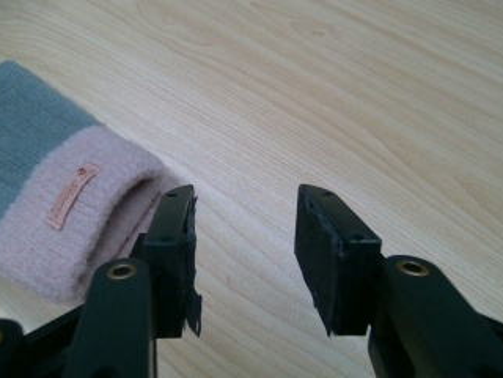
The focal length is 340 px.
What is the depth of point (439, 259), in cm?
18.6
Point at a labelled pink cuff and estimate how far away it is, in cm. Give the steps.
Position in the image: (91, 186)
Edges: (28, 285), (130, 141)
Size in the image = √((130 − 28)² + (285 − 141)²) = 176 px
Physical size ≈ 7.8 cm
Distance = focal length × physical size / size in the image = 340 × 7.8 / 176 = 15.1 cm
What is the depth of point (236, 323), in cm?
16.5
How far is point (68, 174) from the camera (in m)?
0.155
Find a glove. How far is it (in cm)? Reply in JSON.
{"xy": [27, 192], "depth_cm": 15.7}
